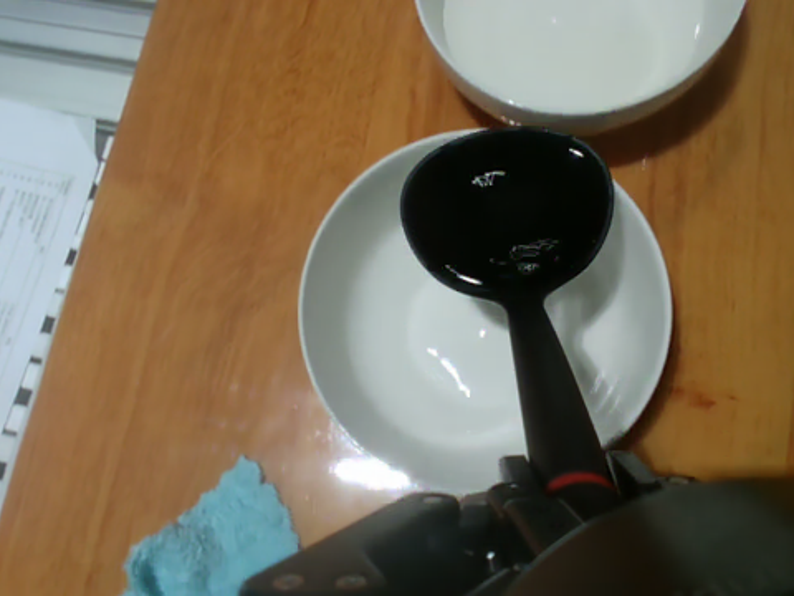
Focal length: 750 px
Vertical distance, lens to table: 438 millimetres
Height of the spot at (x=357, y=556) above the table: 311 millimetres
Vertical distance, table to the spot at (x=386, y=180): 73 millimetres
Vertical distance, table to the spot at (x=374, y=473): 0 millimetres
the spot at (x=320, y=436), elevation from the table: 0 millimetres
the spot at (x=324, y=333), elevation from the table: 64 millimetres
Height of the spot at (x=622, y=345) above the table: 42 millimetres
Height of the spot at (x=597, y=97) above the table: 17 millimetres
